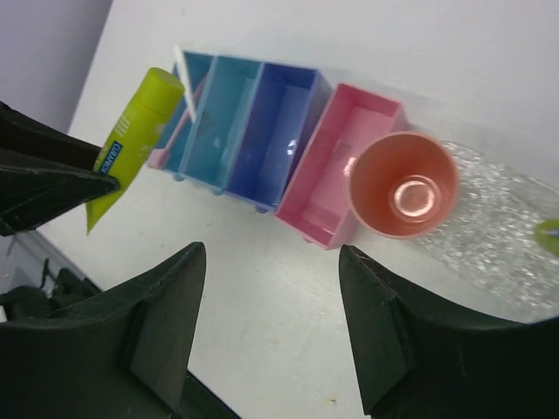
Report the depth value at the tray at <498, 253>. 34.9 cm
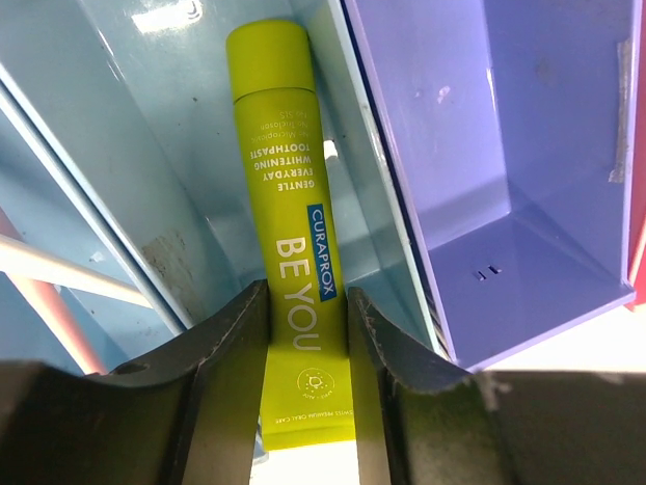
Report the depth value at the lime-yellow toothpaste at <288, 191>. 12.9 cm
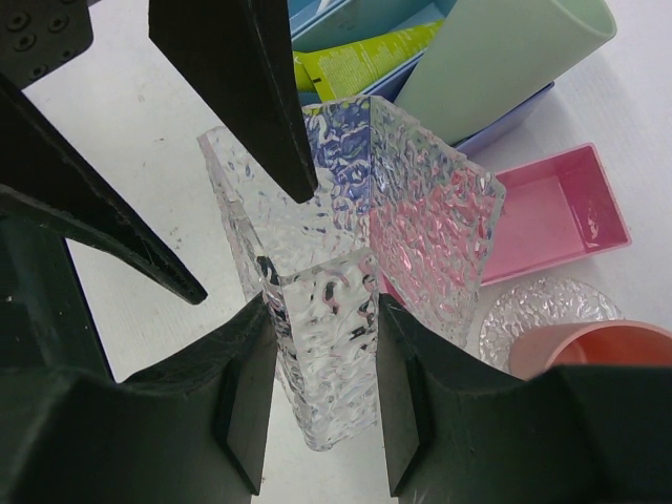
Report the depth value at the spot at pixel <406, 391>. 8.3 cm
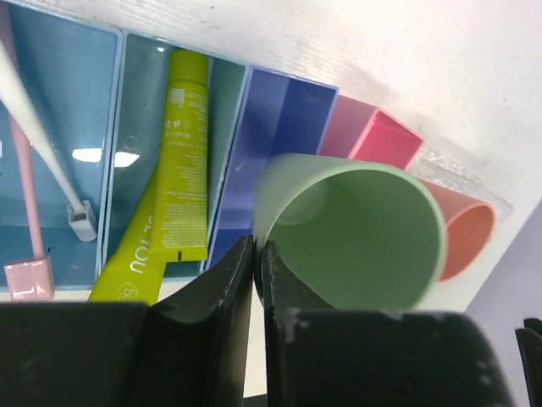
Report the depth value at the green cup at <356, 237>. 20.0 cm
